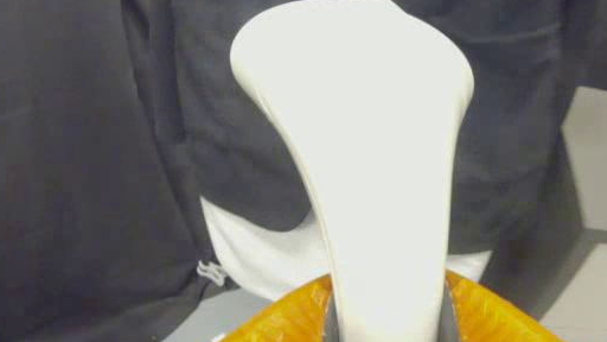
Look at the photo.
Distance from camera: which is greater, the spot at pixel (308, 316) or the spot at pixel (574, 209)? The spot at pixel (574, 209)
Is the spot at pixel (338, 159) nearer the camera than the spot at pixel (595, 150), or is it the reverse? The spot at pixel (338, 159)
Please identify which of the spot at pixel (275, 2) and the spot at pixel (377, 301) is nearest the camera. The spot at pixel (377, 301)
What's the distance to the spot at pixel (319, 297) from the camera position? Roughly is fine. 13 cm
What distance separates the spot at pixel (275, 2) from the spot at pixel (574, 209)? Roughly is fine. 30 cm
